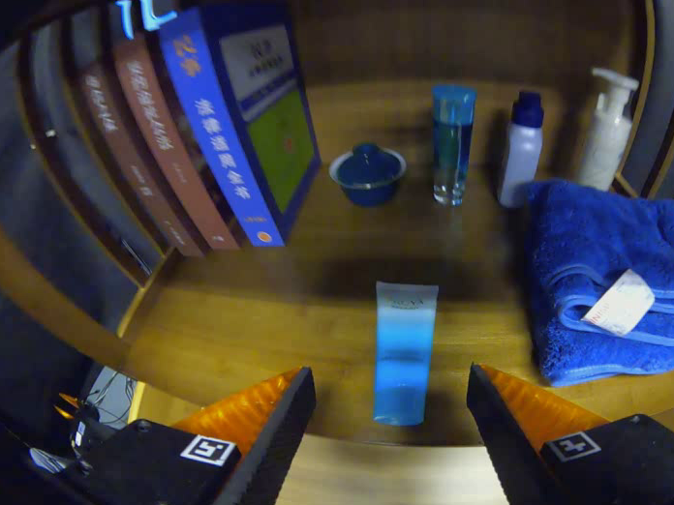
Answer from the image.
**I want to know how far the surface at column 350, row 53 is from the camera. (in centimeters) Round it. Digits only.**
28

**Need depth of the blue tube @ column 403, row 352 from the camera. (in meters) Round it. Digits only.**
0.21

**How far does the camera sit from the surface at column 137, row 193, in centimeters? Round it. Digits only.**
27

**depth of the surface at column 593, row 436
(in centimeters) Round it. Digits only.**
5

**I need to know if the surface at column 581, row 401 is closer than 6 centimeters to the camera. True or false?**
False

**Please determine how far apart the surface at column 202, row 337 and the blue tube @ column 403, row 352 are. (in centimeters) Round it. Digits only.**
18

